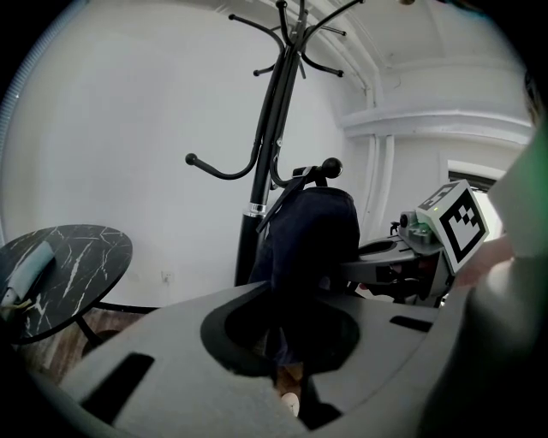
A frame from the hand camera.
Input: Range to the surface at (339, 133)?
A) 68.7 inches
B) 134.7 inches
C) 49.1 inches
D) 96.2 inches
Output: C
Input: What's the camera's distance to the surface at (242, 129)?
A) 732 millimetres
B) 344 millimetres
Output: A
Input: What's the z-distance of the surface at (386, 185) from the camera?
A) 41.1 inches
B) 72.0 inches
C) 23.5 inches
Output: A
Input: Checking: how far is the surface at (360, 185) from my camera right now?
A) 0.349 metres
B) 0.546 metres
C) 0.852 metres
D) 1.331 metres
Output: D
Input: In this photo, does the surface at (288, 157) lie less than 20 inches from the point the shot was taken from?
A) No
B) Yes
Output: A
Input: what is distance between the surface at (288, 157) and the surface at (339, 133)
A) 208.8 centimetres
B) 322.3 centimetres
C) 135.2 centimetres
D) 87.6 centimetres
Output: D
